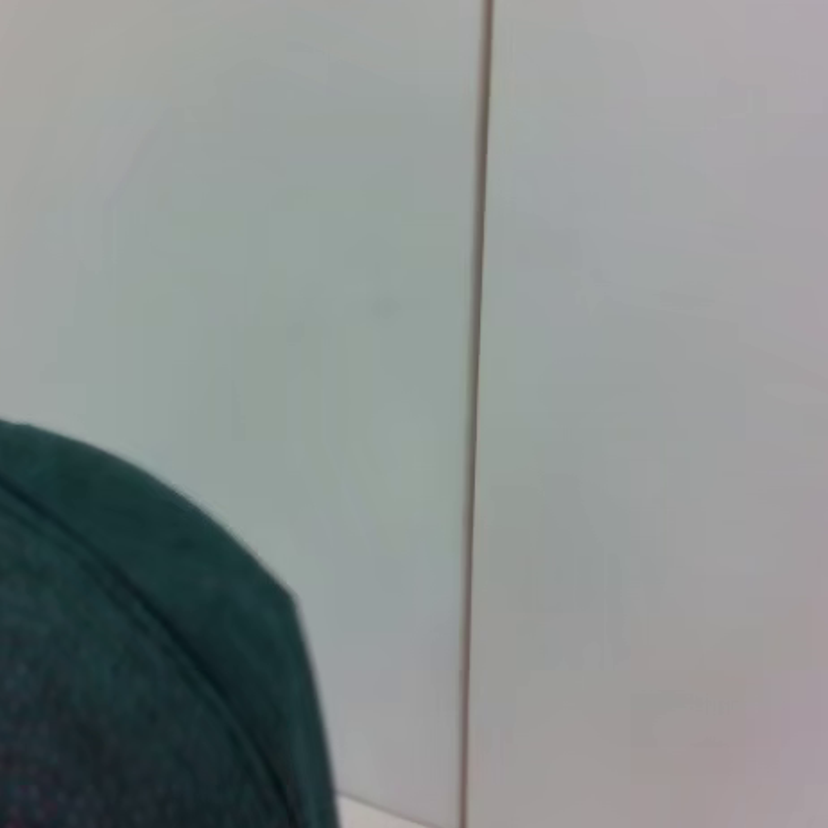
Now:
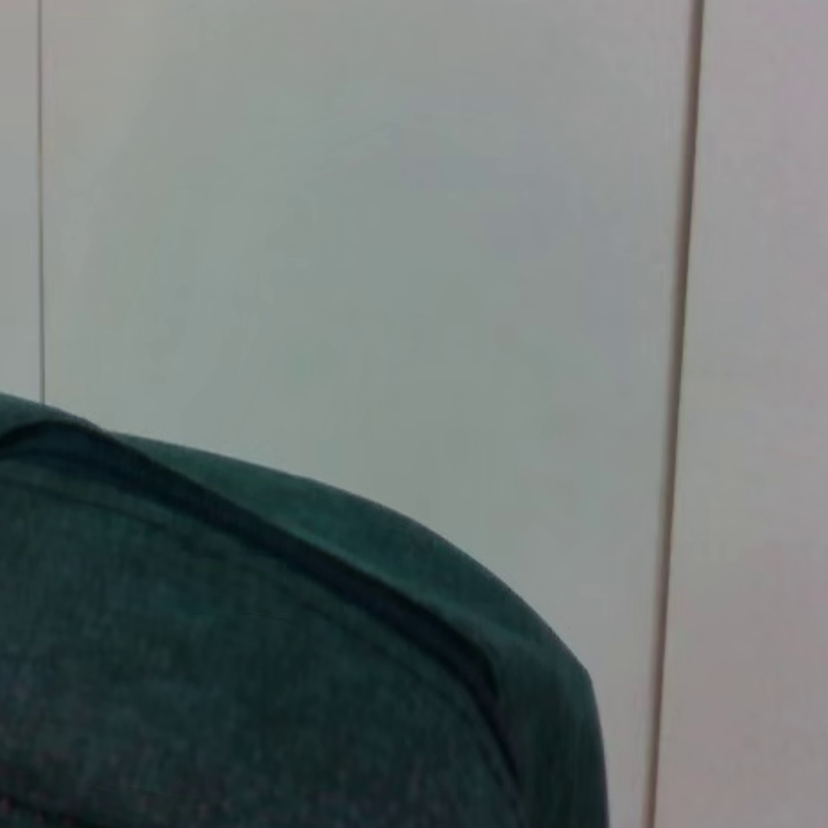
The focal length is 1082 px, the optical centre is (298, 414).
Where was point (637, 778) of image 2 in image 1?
[443, 593]
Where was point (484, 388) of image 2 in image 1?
[313, 266]
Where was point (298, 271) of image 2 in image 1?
[146, 170]
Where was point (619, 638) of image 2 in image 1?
[427, 475]
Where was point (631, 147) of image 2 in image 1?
[429, 45]
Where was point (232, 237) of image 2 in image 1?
[84, 141]
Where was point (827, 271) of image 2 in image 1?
[583, 144]
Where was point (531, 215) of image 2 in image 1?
[348, 109]
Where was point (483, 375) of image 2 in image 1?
[311, 255]
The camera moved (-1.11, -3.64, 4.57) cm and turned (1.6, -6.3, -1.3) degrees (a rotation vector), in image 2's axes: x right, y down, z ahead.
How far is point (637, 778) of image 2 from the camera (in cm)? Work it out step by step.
Match in image 1: (443, 593)
Lens distortion: small
Corrected for the turn = (443, 593) rotated by (-1.6, 6.3, 1.3) degrees = (563, 633)
Disparity in y = 633 - 778 = -145 px
Pixels from centre = 633 - 414 = 219 px
Depth = (focal length · move down - pixels from centre · move ahead) / disparity = (1082 · (-3.64) - 219 · 4.57) / (-145) = (-3938.48 - 1000.83) / (-145) = -4939.31 / (-145) = 34.1 cm
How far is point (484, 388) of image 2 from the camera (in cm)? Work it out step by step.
Match in image 1: (313, 266)
Lens distortion: small
Corrected for the turn = (313, 266) rotated by (-1.6, 6.3, 1.3) degrees = (435, 297)
Disparity in y = 297 - 388 = -91 px
Pixels from centre = 297 - 414 = -117 px
Depth = (focal length · move down - pixels from centre · move ahead) / disparity = (1082 · (-3.64) - (-117) · 4.57) / (-91) = (-3938.48 - (-534.69)) / (-91) = -3403.79 / (-91) = 37.4 cm
